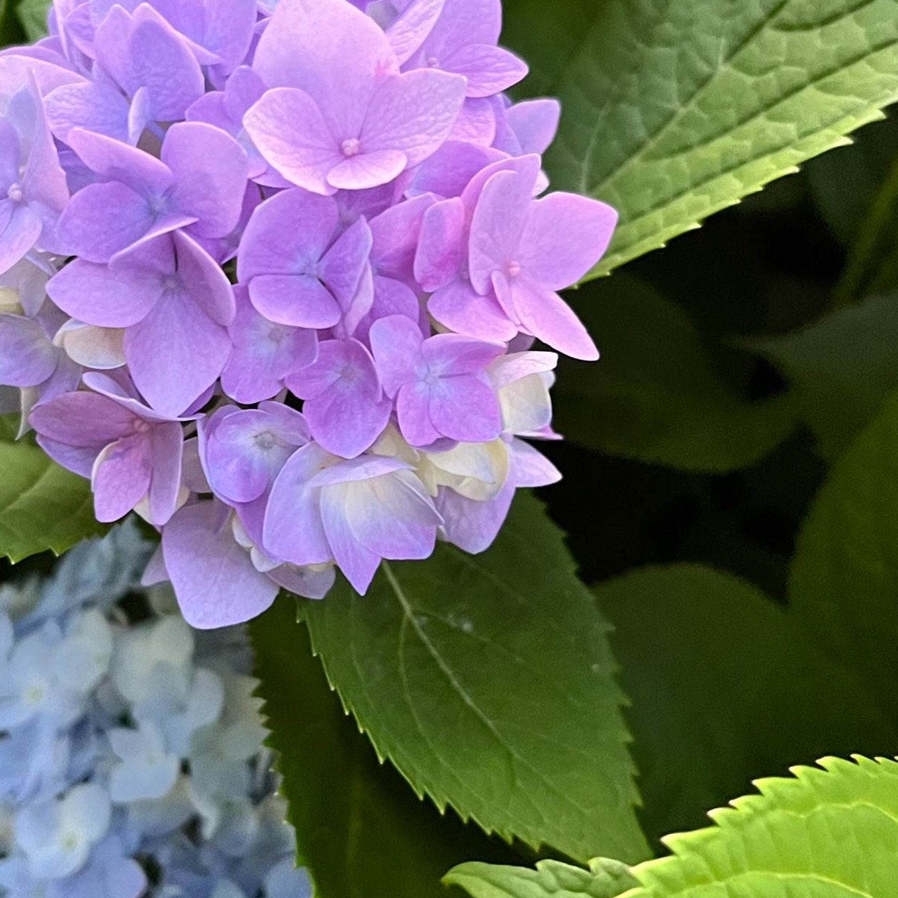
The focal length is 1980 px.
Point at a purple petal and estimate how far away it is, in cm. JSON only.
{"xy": [211, 568], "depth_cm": 34.7}
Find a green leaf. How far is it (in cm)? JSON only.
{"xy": [378, 896], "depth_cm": 38.6}
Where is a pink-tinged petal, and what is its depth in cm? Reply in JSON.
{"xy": [324, 56], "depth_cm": 33.1}
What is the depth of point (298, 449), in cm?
33.6
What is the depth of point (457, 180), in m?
0.34
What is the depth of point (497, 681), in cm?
37.7
